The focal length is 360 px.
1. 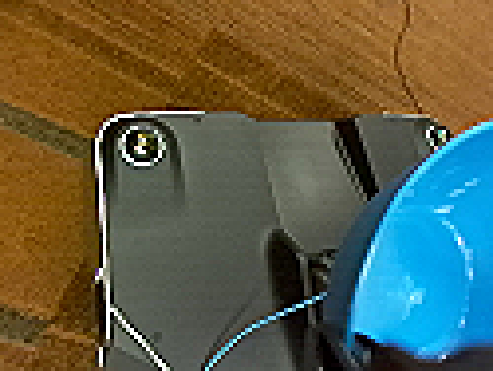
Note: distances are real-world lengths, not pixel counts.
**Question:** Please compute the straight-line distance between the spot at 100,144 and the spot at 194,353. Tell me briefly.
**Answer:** ~277mm

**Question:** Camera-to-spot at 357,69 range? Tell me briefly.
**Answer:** Looks like 1062mm.

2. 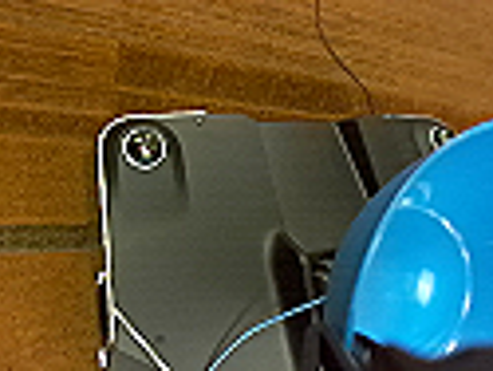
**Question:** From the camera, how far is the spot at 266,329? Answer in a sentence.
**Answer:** The spot at 266,329 sits about 431mm away.

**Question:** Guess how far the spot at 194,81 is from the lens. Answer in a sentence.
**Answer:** It's about 864mm away.

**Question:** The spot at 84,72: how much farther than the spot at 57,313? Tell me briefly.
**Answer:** 121mm farther.

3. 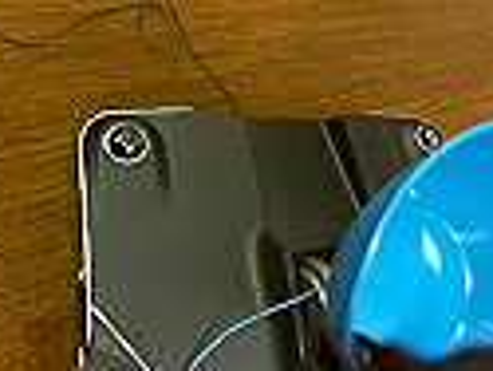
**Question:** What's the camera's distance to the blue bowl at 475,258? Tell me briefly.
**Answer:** Approximately 186mm.

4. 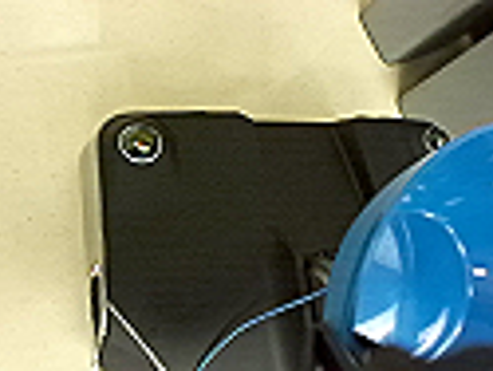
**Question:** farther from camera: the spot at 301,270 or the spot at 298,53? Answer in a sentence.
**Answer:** The spot at 298,53 is deeper.

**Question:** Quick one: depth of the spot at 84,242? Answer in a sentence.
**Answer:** The spot at 84,242 sits about 698mm away.

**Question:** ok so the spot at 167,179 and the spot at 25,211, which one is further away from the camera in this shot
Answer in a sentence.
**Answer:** The spot at 25,211 is the more distant one.

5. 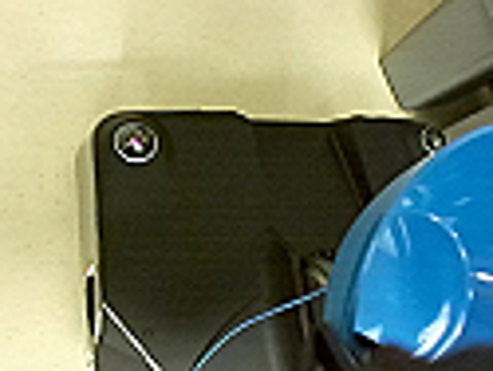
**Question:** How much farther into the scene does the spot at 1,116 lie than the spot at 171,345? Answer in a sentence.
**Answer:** The spot at 1,116 is 320mm farther back.

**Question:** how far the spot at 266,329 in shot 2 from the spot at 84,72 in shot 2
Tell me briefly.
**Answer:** Straight line: 653mm.

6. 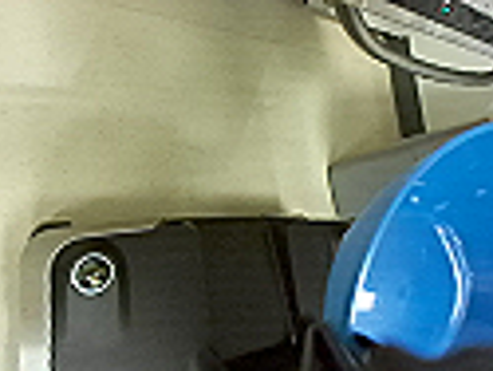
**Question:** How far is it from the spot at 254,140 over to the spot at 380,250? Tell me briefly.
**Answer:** 915mm

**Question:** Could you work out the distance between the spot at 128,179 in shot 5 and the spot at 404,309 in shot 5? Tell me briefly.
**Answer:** Around 382mm.

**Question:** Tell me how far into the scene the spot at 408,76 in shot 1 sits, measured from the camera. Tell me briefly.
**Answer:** Looks like 1127mm.

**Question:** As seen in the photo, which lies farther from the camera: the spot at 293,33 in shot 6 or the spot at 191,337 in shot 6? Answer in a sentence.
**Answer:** It's the spot at 293,33 in shot 6.

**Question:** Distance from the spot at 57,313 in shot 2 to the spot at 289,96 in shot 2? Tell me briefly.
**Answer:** 707mm or so.

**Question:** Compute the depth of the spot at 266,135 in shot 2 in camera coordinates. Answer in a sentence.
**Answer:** The camera is 543mm from the spot at 266,135 in shot 2.

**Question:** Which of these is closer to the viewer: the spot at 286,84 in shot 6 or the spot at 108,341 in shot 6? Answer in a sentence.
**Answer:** Pretty sure it's the spot at 108,341 in shot 6.

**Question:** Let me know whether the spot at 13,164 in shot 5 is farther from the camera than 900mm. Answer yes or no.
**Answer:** No.

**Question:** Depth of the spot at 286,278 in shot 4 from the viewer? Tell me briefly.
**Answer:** Approximately 465mm.

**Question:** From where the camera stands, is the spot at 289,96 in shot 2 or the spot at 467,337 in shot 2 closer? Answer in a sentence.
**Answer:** The spot at 467,337 in shot 2 is in front.

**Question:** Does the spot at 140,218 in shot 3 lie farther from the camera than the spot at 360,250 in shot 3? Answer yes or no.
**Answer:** Yes.

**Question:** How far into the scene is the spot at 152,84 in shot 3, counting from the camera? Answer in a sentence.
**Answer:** The camera is 759mm from the spot at 152,84 in shot 3.

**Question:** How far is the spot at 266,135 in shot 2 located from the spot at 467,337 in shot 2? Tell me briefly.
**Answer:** Close to 402mm.

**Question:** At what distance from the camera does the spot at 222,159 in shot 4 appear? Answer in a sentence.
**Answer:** It's roughly 521mm from the lens.

